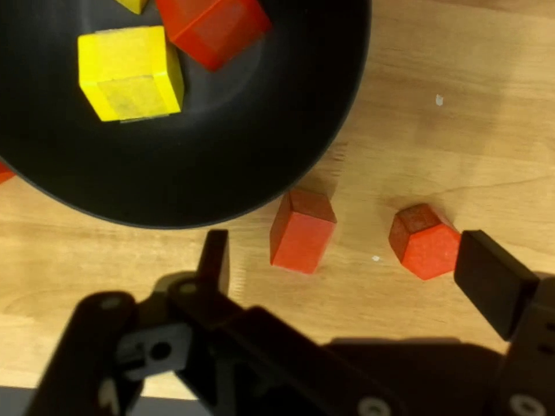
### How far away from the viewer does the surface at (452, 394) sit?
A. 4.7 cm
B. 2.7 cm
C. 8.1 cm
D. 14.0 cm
C. 8.1 cm

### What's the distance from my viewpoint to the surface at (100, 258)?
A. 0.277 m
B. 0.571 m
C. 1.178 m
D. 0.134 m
A. 0.277 m

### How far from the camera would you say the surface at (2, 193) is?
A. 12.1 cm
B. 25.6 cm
B. 25.6 cm

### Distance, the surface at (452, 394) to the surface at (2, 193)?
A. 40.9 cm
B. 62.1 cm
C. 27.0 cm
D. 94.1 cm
C. 27.0 cm

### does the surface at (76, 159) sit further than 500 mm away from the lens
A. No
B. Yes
A. No

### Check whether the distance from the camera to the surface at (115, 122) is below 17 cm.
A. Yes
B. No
B. No

